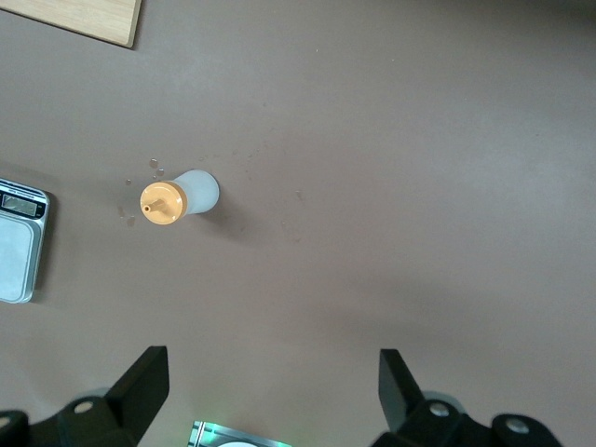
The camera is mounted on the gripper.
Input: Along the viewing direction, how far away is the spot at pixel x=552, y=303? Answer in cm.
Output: 62.8
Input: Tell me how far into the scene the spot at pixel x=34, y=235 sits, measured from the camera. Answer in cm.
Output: 58.5
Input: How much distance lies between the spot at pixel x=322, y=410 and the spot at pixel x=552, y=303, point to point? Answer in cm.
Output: 45.6
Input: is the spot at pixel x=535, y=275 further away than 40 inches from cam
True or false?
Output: False
